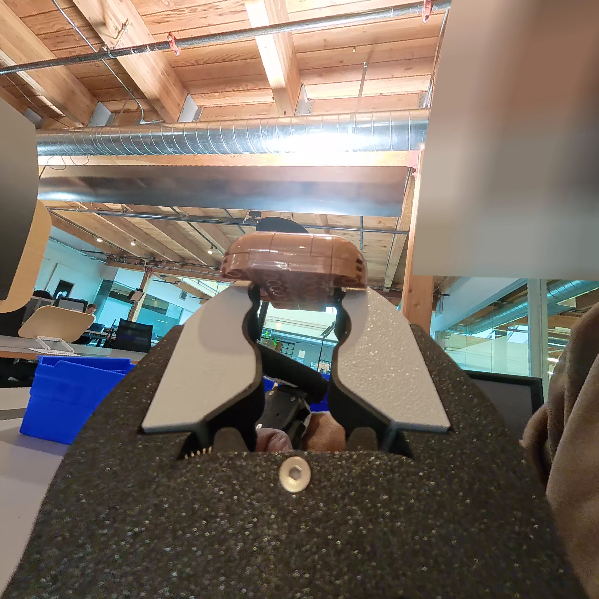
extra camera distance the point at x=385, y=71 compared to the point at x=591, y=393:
6.4 feet
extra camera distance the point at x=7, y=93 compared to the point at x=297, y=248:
10.1 feet
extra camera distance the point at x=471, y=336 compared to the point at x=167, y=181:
6.2 feet
